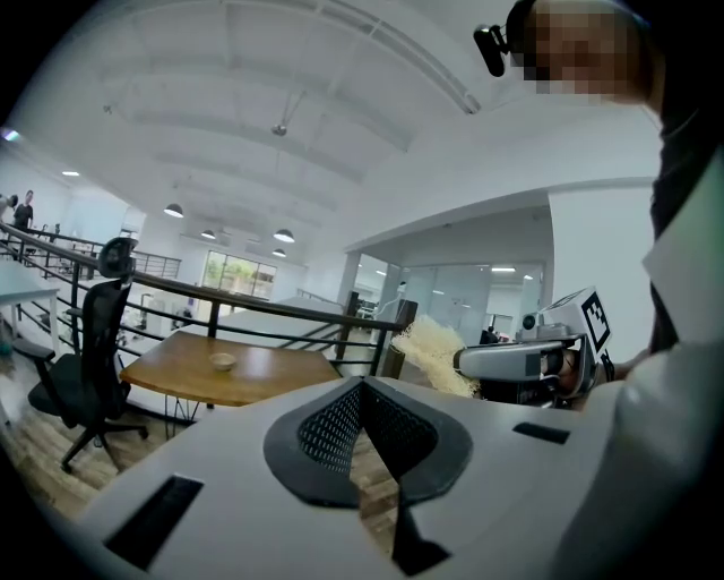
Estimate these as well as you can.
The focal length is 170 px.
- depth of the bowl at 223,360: 2.1 feet.
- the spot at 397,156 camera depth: 7.6 feet.
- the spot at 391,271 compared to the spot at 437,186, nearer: The spot at 437,186.
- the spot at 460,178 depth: 4.4 feet.
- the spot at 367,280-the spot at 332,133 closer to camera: The spot at 332,133.
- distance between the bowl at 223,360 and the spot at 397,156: 10.7 feet.
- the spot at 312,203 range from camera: 14.4 feet.
